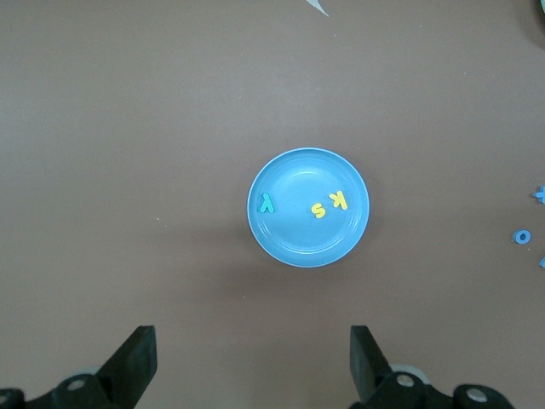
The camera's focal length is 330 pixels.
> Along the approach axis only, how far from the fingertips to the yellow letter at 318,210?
That'd be 39.2 cm.
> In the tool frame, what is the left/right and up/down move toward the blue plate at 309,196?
It's 6.7 cm right and 4.8 cm up in the gripper's frame.
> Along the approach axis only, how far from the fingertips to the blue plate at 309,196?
That'd be 39.2 cm.
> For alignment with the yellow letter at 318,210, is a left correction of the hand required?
no
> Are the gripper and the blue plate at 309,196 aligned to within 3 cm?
no
